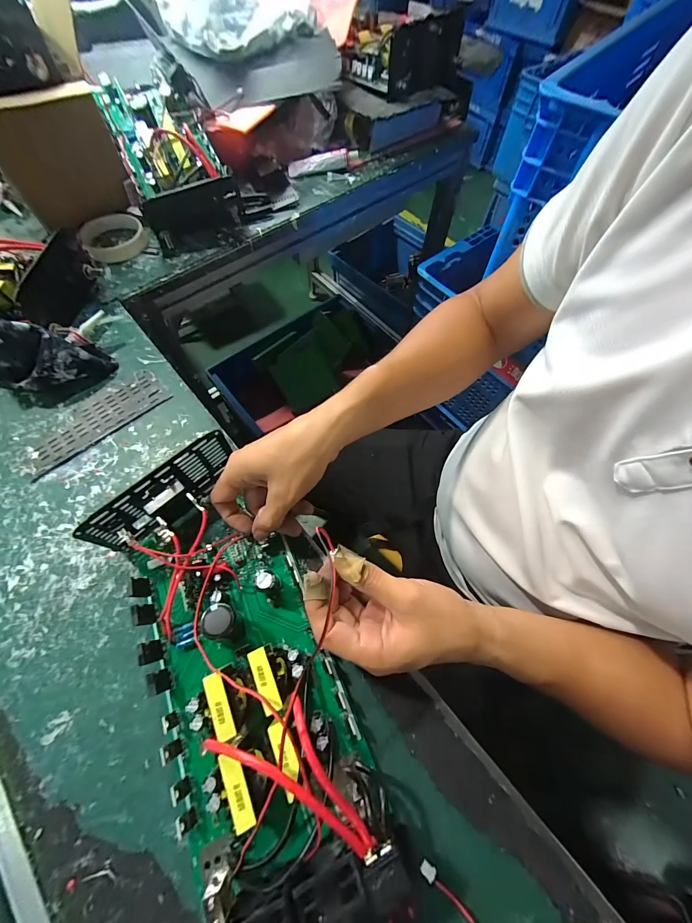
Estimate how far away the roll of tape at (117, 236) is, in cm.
47.5
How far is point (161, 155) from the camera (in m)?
0.433
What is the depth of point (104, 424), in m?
0.356
